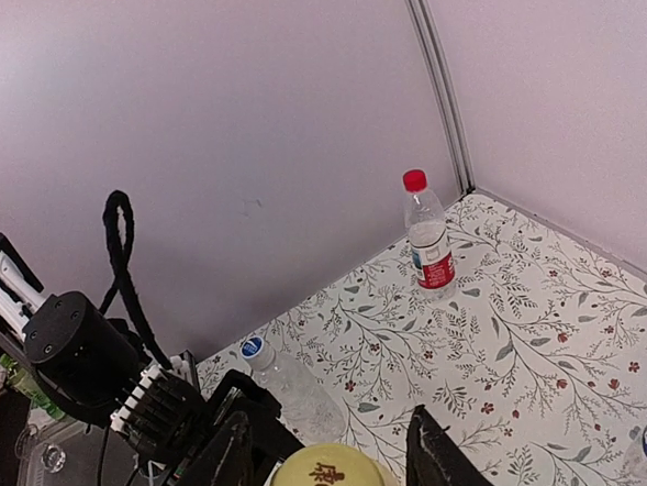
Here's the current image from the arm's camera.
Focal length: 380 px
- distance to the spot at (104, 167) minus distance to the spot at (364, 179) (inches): -8.0
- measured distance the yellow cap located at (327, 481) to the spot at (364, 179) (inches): 27.4
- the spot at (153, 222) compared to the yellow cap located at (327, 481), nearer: yellow cap located at (327, 481)
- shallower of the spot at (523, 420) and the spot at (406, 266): spot at (523, 420)
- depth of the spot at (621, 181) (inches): 17.1
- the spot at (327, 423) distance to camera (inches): 17.7
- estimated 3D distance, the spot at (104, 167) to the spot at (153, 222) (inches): 5.1
